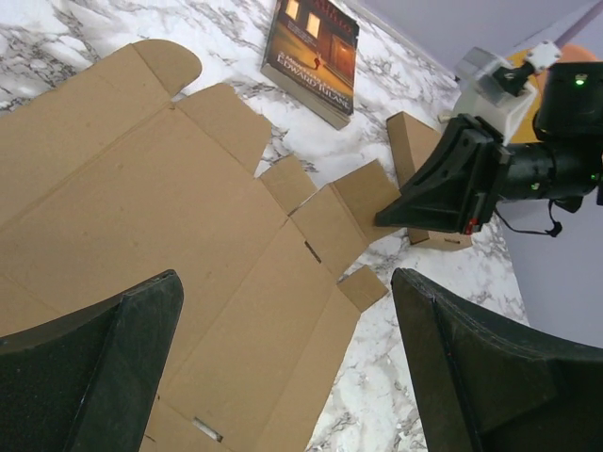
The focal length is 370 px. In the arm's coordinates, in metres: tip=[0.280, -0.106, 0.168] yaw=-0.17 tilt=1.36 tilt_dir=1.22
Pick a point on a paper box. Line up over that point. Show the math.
Paper box: at (128, 184)
Where the gripper would land: (150, 325)
Error right in the picture ≈ -0.034 m
Error up in the picture ≈ 0.098 m
Picture right, in the arm's axes = (cos(yaw), sin(yaw)) = (cos(-0.17), sin(-0.17)) = (0.986, -0.169)
Picture up, in the arm's axes = (-sin(yaw), cos(yaw)) = (0.169, 0.986)
Move = error right × picture right + error up × picture up = -0.034 × (0.986, -0.169) + 0.098 × (0.169, 0.986) = (-0.017, 0.102) m
Goal = tip + move = (0.280, -0.106) + (-0.017, 0.102) = (0.263, -0.004) m
Distance to move = √((-0.017)² + 0.102²) = 0.103 m
Lined up before moving (within 0.02 m)? 0.103 ≥ 0.02, so no
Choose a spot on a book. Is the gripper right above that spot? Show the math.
Book: at (313, 38)
Where the gripper would land: (150, 325)
Error right in the picture ≈ 0.139 m
Error up in the picture ≈ 0.379 m
Picture right, in the arm's axes = (cos(yaw), sin(yaw)) = (cos(-0.17), sin(-0.17)) = (0.986, -0.169)
Picture up, in the arm's axes = (-sin(yaw), cos(yaw)) = (0.169, 0.986)
Move = error right × picture right + error up × picture up = 0.139 × (0.986, -0.169) + 0.379 × (0.169, 0.986) = (0.201, 0.350) m
Goal = tip + move = (0.280, -0.106) + (0.201, 0.350) = (0.481, 0.244) m
Distance to move = √(0.201² + 0.350²) = 0.404 m
Lined up (within 0.02 m)? 0.404 ≥ 0.02, so no
